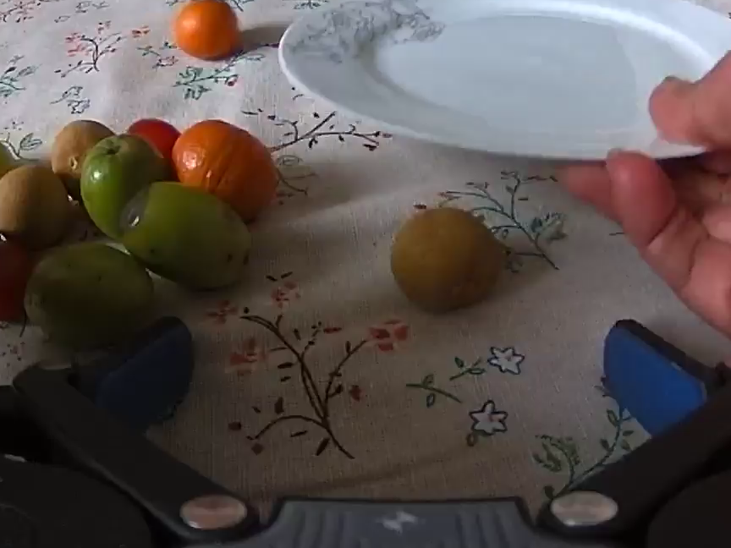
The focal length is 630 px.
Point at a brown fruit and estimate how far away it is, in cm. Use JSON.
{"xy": [446, 257], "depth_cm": 15.5}
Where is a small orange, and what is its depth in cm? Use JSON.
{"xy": [216, 157], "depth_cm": 17.6}
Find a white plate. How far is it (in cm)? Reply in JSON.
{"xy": [544, 39], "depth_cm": 24.5}
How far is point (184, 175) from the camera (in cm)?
17.6
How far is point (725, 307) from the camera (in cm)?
13.0
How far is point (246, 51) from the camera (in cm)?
27.7
